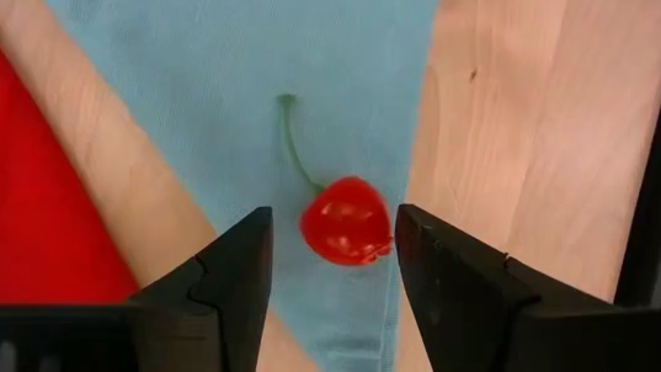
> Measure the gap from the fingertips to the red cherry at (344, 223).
0.008 meters.
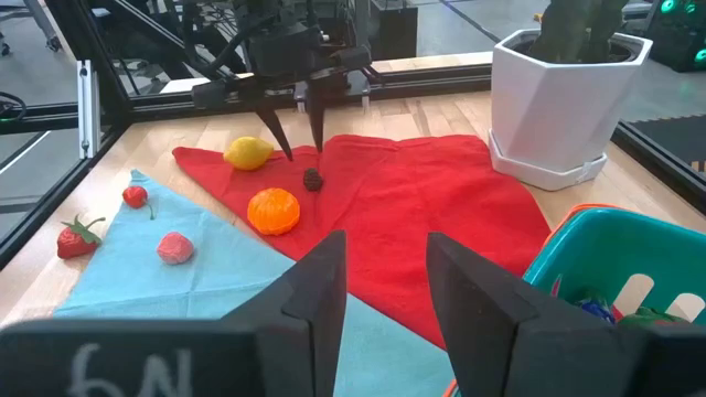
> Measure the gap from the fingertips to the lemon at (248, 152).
0.375 meters.
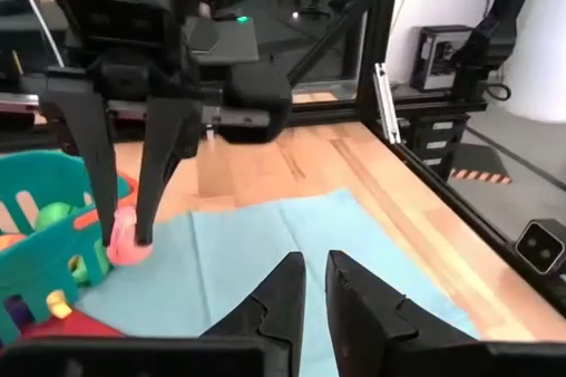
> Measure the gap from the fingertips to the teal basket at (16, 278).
0.266 meters.
